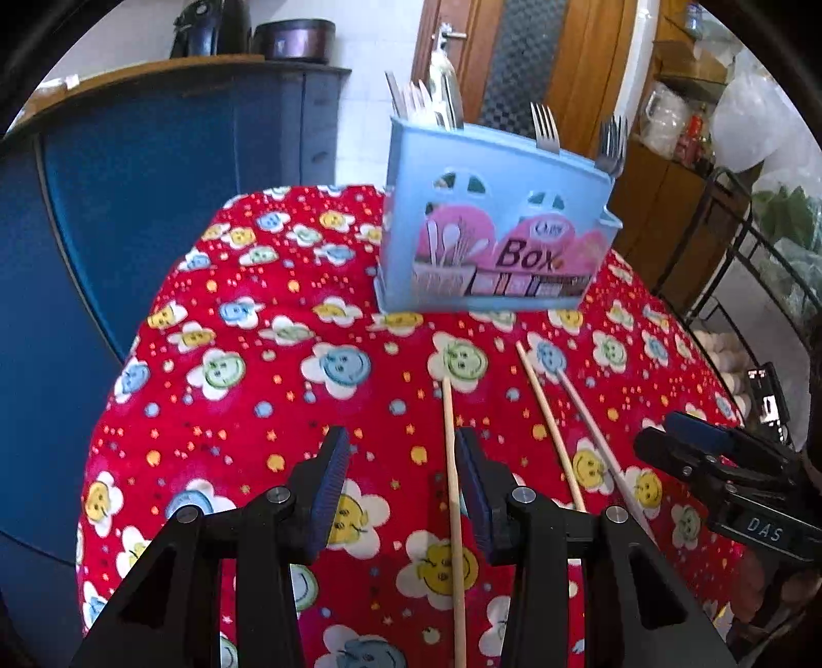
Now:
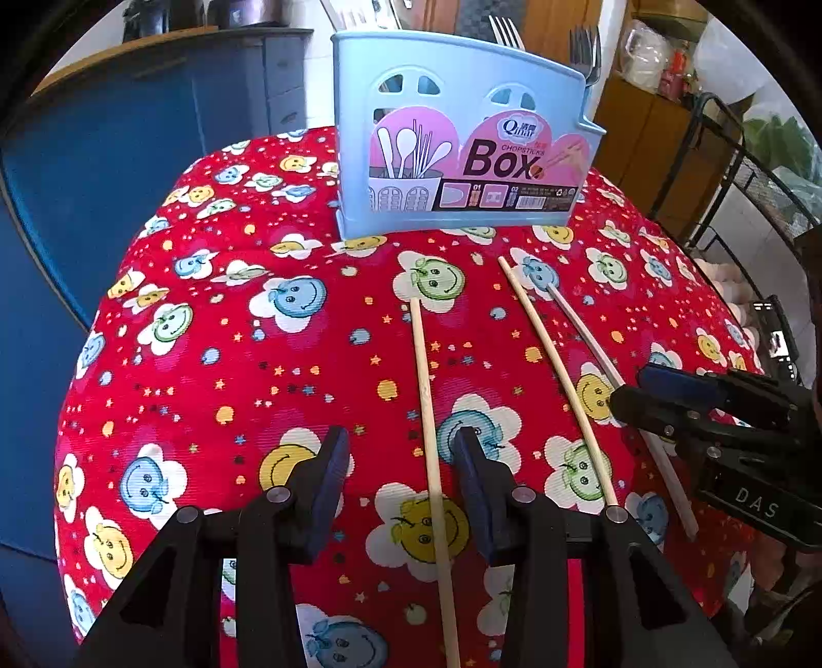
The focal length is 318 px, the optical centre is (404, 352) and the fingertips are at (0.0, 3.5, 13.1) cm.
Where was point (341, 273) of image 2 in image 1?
[384, 349]
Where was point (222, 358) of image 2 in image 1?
[274, 413]
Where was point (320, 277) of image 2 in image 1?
[366, 350]
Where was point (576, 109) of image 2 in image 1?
[599, 209]
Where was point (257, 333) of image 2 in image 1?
[308, 395]
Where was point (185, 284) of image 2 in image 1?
[232, 331]
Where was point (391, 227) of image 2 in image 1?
[427, 307]
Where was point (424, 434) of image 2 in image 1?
[449, 493]
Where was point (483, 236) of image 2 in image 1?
[505, 321]
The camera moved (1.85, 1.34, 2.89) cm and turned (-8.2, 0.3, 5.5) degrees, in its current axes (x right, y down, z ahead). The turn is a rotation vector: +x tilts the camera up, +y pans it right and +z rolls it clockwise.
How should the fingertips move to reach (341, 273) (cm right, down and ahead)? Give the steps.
Same point in image 1: (384, 349)
Lens distortion: small
With the camera's turn undone = (384, 349) rotated by (8.2, -0.3, -5.5) degrees = (380, 305)
Shift in x = 380 - 341 = 39 px
Pixels from centre = 380 - 404 = -24 px
Depth = (focal length · move right - pixels from centre · move ahead) / shift = (318 · 1.85 - (-24) · 2.89) / 39 = (588.3 - (-69.36)) / 39 = 657.66 / 39 = 16.9 cm
Right of the camera = (x - centre x) · depth / focal length = (341 - 404) · 16.9 / 318 = -3.3 cm
Down from the camera = (y - centre y) · depth / focal length = (273 - 352) · 16.9 / 318 = -4.2 cm
Offset = (right, down, depth) - fingertips = (-3.3, -4.2, 16.9) - (0.0, 3.5, 13.1) = (-3.3, -7.7, 3.8) cm
Between the fingers? no
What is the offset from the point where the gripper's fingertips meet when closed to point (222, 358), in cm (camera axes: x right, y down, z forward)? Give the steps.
Same point in image 1: (274, 413)
Lens distortion: too large to triangulate
Depth ≈ 13.3 cm
Right of the camera ≈ -8.7 cm
Down from the camera ≈ 0.3 cm
Offset = (right, down, depth) - fingertips = (-8.7, 0.3, 13.3) - (0.0, 3.5, 13.1) = (-8.7, -3.2, 0.2) cm
Between the fingers? no
